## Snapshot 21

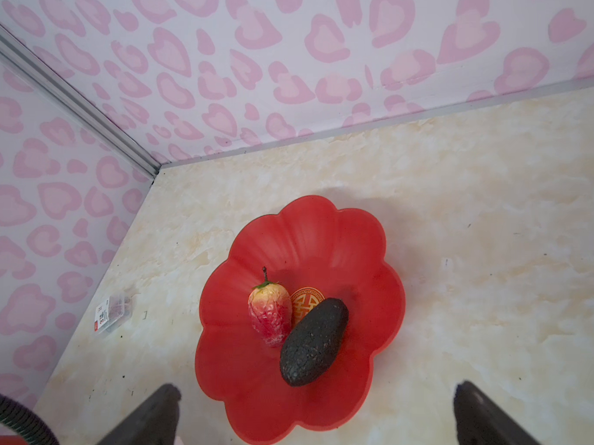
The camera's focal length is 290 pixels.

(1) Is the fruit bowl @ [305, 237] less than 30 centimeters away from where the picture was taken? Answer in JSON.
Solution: {"answer": false}
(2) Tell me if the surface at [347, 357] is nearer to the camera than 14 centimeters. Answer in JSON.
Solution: {"answer": false}
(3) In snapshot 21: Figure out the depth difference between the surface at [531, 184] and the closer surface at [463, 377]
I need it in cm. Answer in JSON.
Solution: {"answer_cm": 5.3}
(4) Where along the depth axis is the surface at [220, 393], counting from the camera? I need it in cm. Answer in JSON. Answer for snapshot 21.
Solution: {"answer_cm": 30.5}
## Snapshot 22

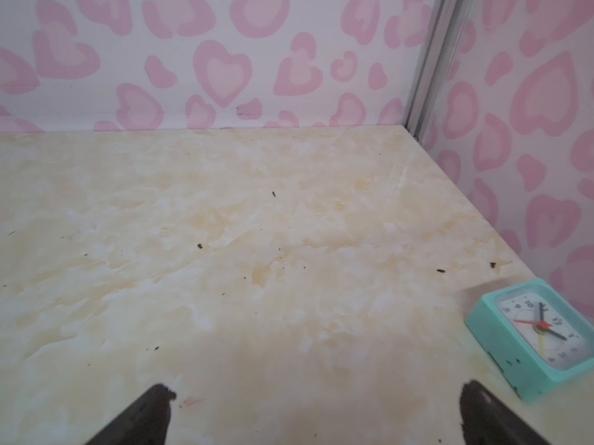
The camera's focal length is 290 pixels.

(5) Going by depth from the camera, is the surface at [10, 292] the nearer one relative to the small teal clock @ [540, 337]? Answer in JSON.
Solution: {"answer": false}
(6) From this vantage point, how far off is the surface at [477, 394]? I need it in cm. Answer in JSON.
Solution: {"answer_cm": 7.9}
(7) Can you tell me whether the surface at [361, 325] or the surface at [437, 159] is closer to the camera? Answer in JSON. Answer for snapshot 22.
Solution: {"answer": "surface at [361, 325]"}
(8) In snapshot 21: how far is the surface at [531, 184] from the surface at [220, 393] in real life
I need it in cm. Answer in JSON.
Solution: {"answer_cm": 39.3}
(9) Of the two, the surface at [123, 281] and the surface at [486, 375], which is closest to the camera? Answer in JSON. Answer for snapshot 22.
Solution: {"answer": "surface at [486, 375]"}
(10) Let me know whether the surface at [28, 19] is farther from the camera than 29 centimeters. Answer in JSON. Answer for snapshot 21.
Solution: {"answer": true}
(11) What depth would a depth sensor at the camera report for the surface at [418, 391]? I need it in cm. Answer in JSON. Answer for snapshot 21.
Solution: {"answer_cm": 26.1}
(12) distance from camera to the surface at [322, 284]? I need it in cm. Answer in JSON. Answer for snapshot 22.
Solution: {"answer_cm": 23.3}
